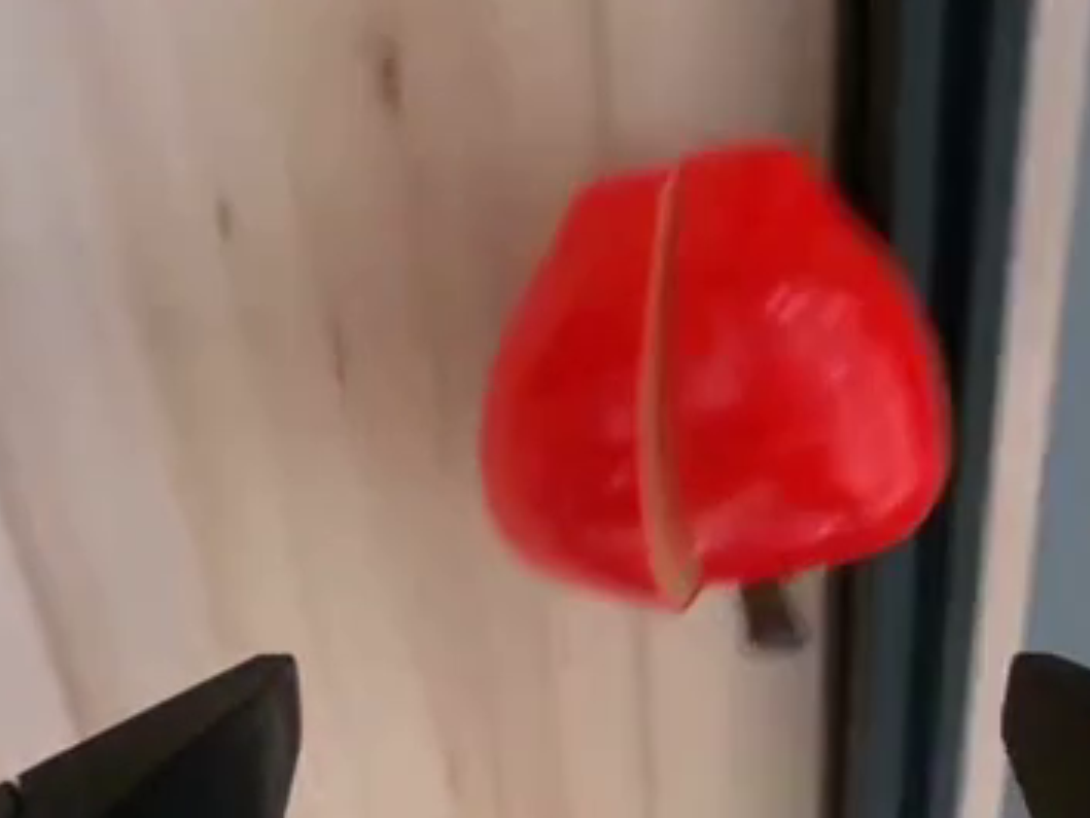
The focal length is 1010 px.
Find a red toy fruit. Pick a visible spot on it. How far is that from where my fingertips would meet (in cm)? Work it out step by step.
Where the fingertips would meet: at (672, 690), depth: about 10.9 cm
Red toy fruit: at (711, 378), depth: about 11.4 cm
Ahead = object depth - fingertip depth = 11.4 - 10.9 = 0.5 cm
Right of the fingertips: about 0.5 cm
Down from the fingertips: about -3.4 cm
Straight-line distance = sqrt(ahead^2 + right^2 + down^2) = sqrt(0.5^2 + 0.5^2 + (-3.4)^2) = 3.5 cm
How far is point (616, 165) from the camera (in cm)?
14.8
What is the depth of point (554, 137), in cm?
14.5
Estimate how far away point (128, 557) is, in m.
0.155
